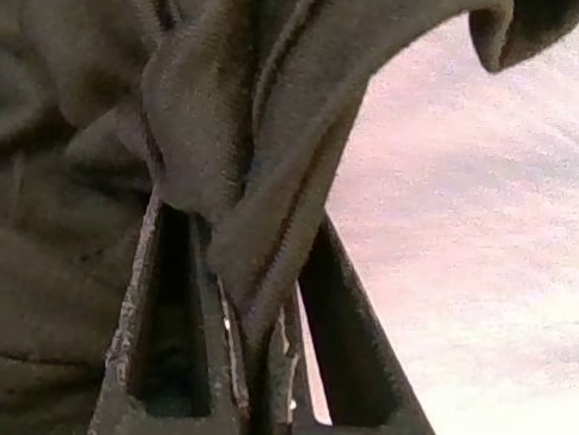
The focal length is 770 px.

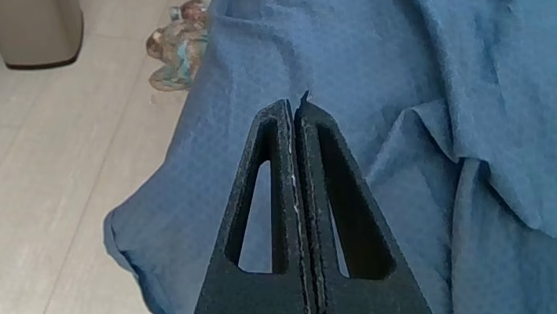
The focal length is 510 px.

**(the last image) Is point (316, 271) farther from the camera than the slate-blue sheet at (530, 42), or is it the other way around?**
The slate-blue sheet at (530, 42).

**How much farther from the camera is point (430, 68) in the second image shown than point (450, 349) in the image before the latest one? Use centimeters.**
7.0 centimetres.

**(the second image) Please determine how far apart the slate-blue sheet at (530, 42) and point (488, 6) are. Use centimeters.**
3.9 centimetres.

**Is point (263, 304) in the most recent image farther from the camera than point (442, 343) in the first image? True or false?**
False.

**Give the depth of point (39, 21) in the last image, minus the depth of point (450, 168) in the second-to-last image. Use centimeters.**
88.9 centimetres.

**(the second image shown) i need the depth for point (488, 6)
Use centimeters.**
37.0 centimetres.

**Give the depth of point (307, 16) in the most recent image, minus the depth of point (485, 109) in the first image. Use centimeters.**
10.8 centimetres.

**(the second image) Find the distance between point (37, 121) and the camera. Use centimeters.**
118.1 centimetres.

